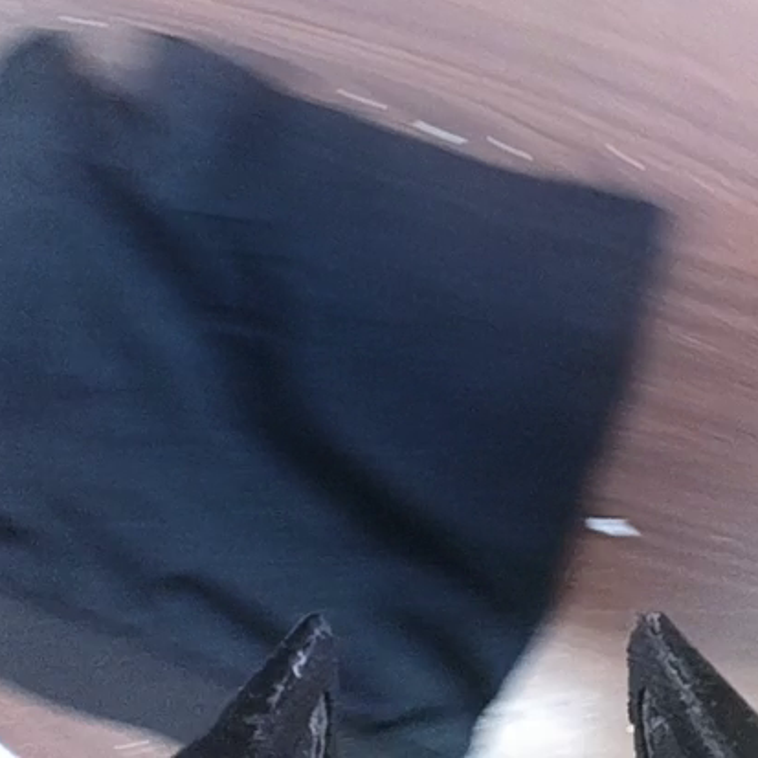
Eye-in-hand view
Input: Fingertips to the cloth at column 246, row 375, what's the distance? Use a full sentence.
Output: From the end effector fingertips to the cloth at column 246, row 375 it is 108 mm.
